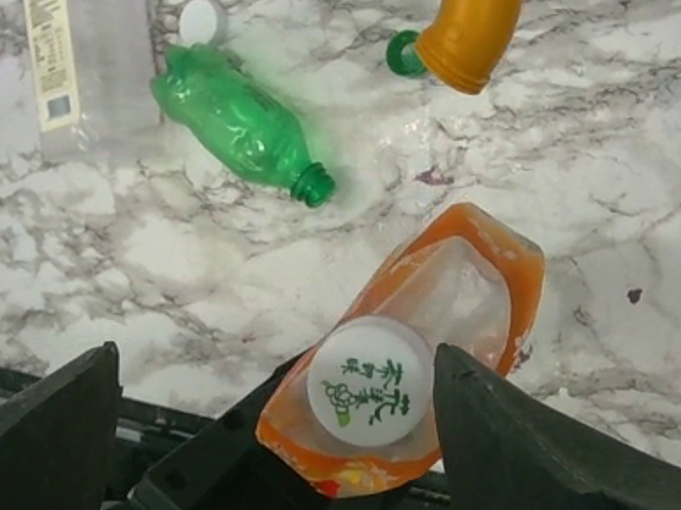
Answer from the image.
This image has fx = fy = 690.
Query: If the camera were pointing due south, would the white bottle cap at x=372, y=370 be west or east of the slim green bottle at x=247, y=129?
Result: West.
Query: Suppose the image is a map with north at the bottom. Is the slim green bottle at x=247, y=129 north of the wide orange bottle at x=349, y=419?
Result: No.
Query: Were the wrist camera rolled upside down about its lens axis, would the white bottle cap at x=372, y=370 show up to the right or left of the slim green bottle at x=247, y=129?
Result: Left.
